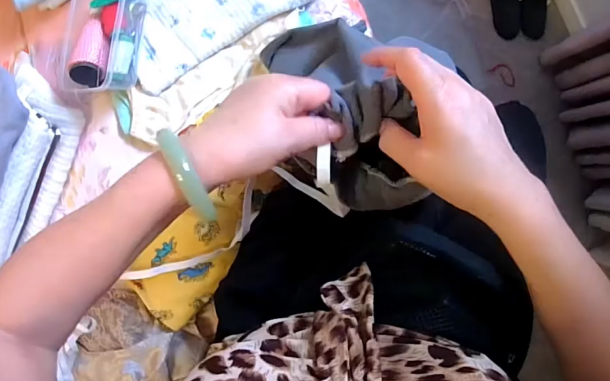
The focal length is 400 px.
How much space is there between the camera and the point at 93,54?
0.429 meters

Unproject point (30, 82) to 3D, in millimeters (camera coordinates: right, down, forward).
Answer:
(-418, -171, 493)

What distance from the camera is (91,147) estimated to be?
0.513m

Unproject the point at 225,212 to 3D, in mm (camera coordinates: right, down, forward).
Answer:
(-99, 26, 493)

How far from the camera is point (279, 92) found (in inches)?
10.81

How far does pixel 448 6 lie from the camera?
0.998m

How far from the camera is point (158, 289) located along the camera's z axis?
0.487 m

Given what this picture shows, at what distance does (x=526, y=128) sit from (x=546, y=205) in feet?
1.143

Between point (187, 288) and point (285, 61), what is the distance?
310 millimetres

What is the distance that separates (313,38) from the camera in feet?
1.428

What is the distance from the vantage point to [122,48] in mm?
444

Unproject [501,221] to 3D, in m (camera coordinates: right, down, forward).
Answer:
(0.135, 0.020, 0.253)

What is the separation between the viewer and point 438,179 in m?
0.263

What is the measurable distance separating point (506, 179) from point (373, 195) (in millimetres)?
148

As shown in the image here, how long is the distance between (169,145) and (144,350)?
1.139 ft

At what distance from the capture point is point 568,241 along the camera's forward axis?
246 millimetres

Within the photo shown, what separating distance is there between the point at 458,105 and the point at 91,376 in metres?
0.584

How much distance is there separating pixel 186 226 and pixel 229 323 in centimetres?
14.5
